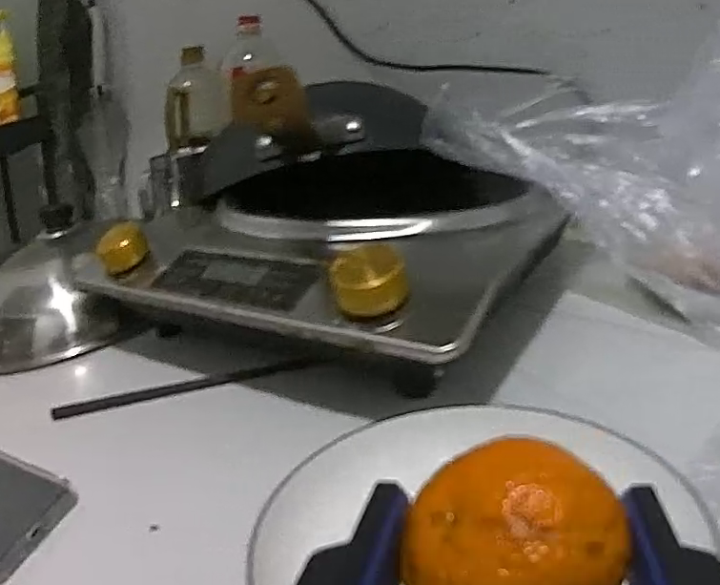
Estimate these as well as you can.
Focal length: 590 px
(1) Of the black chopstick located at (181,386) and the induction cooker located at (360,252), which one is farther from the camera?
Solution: My answer is the black chopstick.
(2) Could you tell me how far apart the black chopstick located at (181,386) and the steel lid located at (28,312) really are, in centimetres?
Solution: That's roughly 23.9cm.
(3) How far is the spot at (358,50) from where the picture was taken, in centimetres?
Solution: 75.1cm or so.
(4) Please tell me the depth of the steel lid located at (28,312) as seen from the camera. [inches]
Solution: Roughly 19.7in.
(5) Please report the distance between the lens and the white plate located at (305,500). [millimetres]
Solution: The camera is 236mm from the white plate located at (305,500).
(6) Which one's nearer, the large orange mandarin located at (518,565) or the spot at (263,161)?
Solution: The nearer one is the large orange mandarin located at (518,565).
